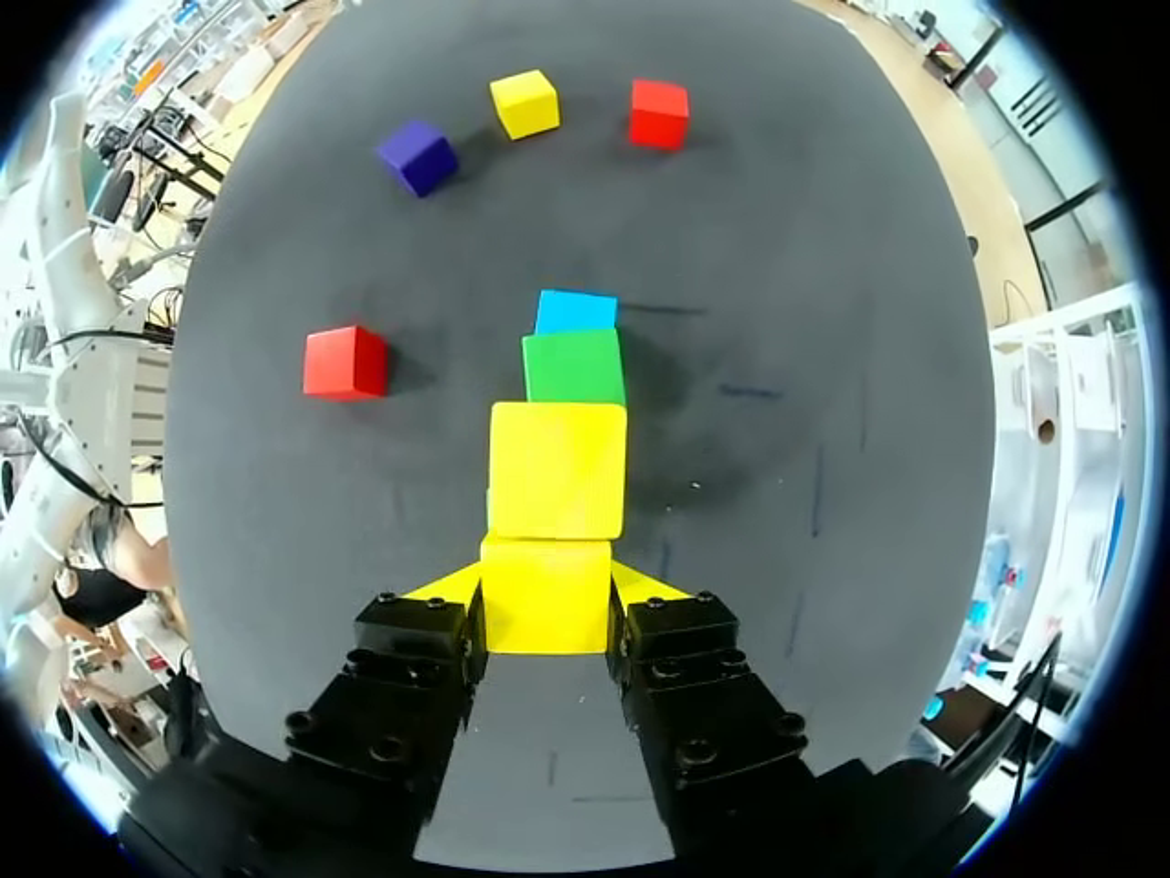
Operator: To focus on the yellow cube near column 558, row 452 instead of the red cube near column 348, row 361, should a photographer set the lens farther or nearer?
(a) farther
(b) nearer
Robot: b
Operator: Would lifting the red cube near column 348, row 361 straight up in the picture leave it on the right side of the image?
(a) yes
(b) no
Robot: b
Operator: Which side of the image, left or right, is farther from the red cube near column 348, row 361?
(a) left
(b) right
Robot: b
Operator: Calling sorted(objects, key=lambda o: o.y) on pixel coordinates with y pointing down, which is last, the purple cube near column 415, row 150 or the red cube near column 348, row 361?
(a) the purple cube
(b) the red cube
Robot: b
